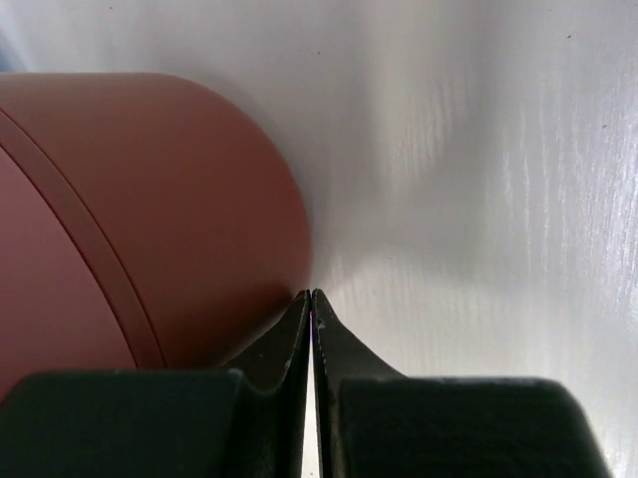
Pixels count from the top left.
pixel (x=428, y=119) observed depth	0.132 m
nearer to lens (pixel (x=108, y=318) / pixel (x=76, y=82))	Pixel (x=108, y=318)
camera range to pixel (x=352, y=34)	0.133 m
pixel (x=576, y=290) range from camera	0.129 m
